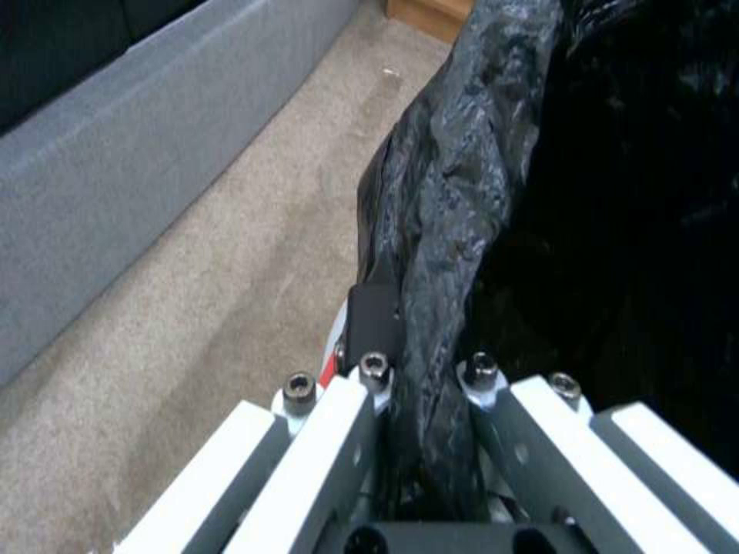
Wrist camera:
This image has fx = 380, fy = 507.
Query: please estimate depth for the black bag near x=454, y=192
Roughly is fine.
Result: Around 11 cm.
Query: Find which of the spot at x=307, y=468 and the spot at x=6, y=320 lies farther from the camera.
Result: The spot at x=6, y=320.
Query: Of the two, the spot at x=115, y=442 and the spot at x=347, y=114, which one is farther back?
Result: The spot at x=347, y=114.
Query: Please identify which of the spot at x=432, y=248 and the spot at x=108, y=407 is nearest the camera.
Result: The spot at x=432, y=248.
